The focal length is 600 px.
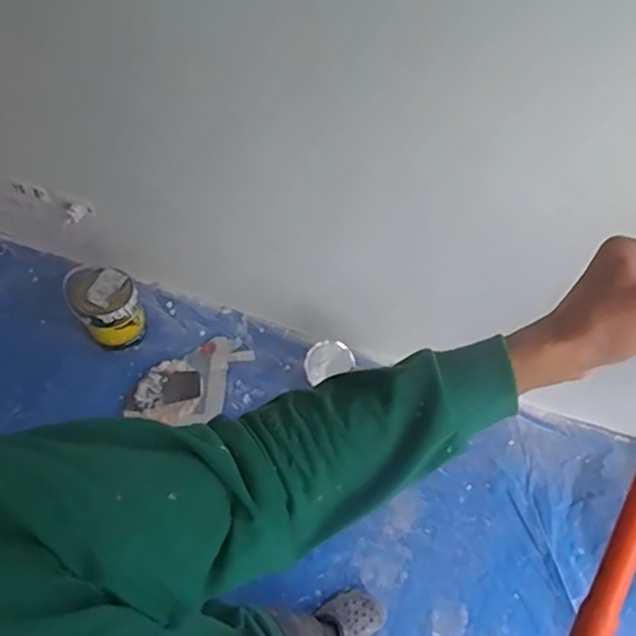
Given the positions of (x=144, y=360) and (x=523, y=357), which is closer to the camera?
(x=523, y=357)

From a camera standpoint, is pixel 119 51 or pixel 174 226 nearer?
pixel 119 51

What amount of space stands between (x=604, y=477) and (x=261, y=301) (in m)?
1.101

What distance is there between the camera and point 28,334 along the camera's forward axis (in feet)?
5.892

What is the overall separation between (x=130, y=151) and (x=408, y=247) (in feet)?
2.865

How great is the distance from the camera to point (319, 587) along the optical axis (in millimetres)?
1408

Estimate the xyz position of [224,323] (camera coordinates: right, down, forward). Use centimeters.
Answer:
(-28.2, 1.6, 180.0)

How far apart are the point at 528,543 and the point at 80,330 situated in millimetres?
1379

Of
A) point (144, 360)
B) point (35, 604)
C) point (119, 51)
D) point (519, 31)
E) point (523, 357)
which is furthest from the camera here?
point (144, 360)

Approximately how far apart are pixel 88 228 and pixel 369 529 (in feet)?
4.005

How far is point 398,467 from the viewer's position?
0.423m

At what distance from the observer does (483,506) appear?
5.001 feet

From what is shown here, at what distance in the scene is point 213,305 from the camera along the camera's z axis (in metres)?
1.871

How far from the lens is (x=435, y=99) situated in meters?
1.587

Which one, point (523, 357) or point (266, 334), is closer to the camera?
point (523, 357)

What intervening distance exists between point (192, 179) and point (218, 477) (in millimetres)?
1563

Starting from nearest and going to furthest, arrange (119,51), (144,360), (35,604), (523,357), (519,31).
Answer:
(35,604), (523,357), (519,31), (119,51), (144,360)

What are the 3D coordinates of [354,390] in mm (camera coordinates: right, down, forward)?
(26, 51, 422)

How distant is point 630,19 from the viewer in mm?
1284

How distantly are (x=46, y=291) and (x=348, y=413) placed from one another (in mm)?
1647

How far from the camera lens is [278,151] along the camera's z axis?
1.780 metres

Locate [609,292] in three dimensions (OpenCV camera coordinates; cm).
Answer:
(18.3, -1.6, 37.5)

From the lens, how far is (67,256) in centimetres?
187.1
